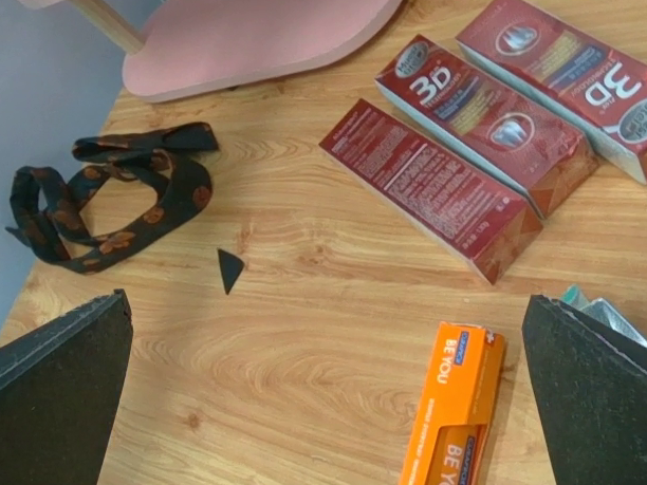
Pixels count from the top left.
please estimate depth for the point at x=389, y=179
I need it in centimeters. 52.3 centimeters.
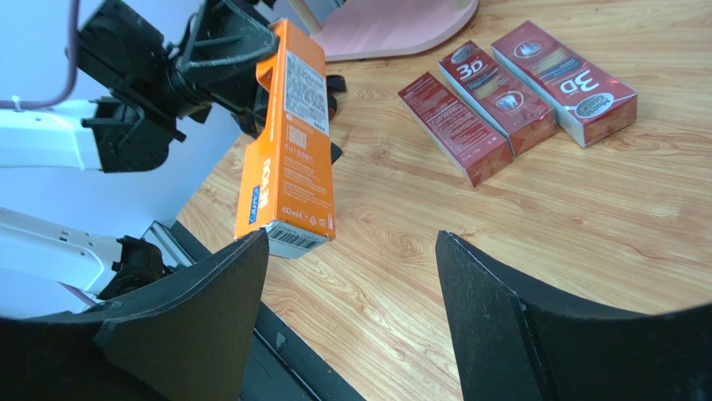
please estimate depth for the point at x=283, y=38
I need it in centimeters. 23.6 centimeters.
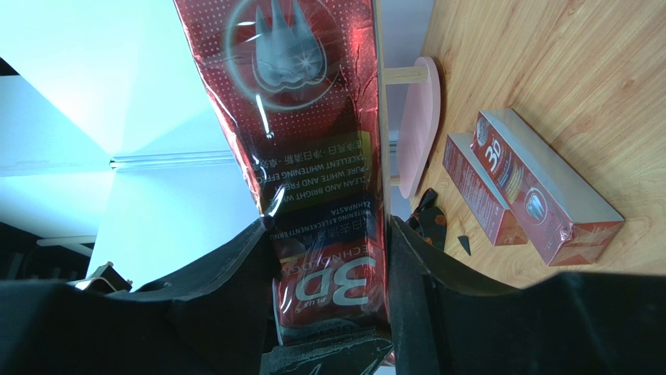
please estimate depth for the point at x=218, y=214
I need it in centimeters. 102.3 centimeters.
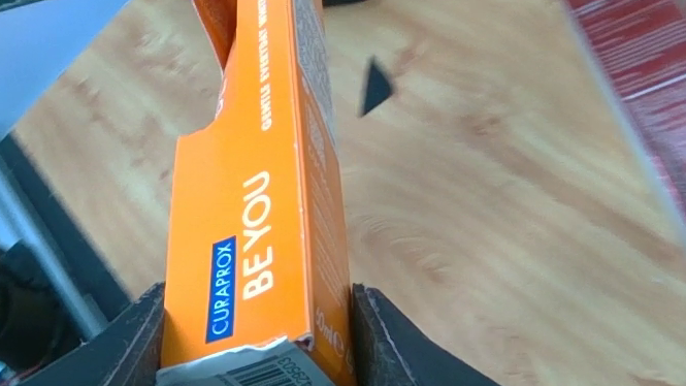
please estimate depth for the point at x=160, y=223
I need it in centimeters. 54.5 centimeters.
